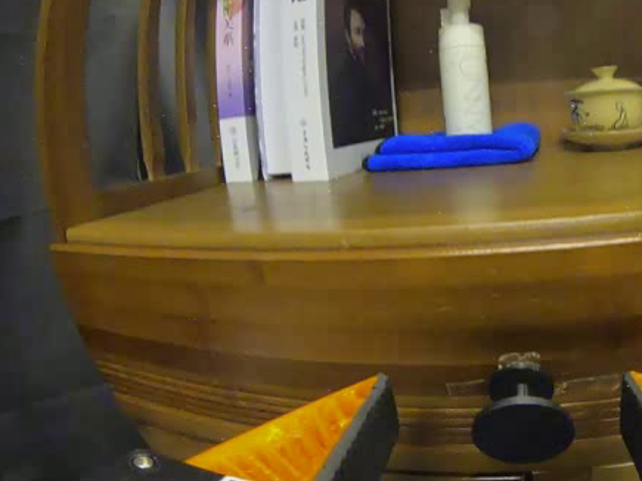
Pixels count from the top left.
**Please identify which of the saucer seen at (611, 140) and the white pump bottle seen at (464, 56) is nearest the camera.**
the saucer

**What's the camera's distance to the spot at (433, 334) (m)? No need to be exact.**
~0.19 m

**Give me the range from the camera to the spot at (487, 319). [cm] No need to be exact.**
~18 cm

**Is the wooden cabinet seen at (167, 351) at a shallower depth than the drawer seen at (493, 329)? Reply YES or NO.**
NO

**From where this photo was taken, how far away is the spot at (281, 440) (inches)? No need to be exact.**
~5 in

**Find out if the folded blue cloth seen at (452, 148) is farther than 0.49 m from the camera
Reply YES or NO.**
NO

